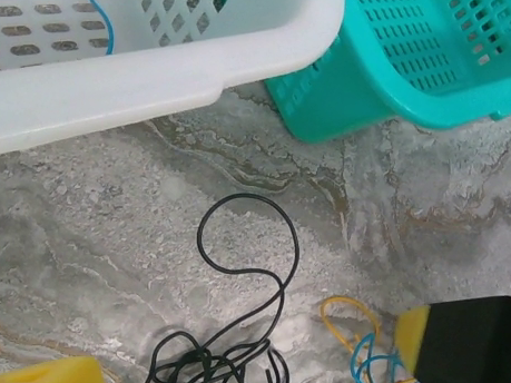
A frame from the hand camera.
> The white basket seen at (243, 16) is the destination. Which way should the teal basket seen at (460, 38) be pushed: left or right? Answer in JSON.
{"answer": "left"}
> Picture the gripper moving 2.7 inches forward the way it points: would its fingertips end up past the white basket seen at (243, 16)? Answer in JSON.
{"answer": false}
